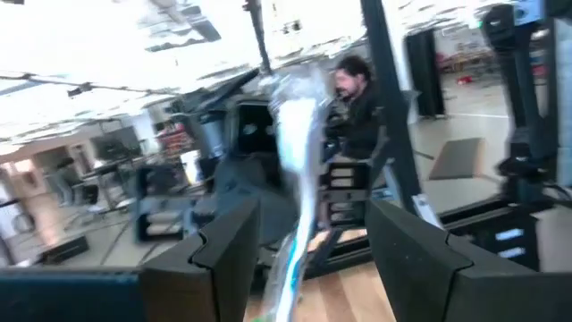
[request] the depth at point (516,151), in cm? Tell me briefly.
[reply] Depth: 56.6 centimetres.
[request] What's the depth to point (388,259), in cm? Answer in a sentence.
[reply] I'd estimate 8.8 centimetres.
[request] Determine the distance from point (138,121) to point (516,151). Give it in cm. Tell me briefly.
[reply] approx 567.3 centimetres
